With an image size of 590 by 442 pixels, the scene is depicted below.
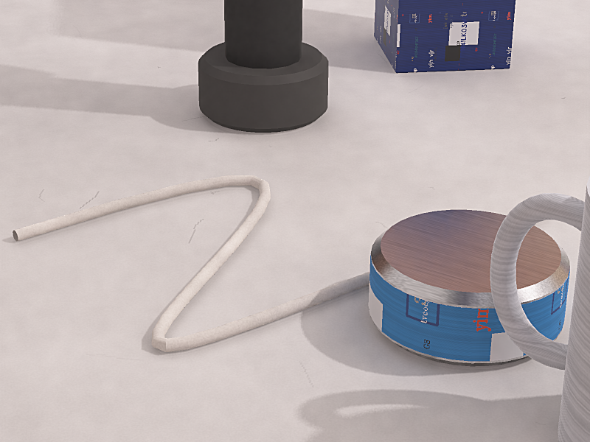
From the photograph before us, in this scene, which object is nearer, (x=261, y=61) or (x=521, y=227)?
(x=521, y=227)

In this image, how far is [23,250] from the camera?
2.080ft

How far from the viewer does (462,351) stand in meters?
0.538

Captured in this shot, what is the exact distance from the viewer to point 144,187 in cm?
70.0

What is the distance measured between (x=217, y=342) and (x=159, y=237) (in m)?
0.103

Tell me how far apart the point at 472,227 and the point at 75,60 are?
0.390m

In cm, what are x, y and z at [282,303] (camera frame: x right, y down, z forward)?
(-0.6, 3.7, 59.0)

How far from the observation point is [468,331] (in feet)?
1.749

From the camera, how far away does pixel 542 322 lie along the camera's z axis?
21.35 inches

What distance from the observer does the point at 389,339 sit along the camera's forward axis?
56.3cm

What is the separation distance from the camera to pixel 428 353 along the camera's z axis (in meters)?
0.543

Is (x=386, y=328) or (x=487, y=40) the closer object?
(x=386, y=328)

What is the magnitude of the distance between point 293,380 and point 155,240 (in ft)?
0.461

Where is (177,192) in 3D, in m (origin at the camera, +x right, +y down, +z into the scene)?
(-0.061, -0.015, 0.688)

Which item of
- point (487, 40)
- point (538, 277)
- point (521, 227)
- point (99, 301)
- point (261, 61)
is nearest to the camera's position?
point (521, 227)

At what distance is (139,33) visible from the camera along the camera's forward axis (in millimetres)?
932

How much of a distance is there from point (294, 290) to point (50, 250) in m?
0.124
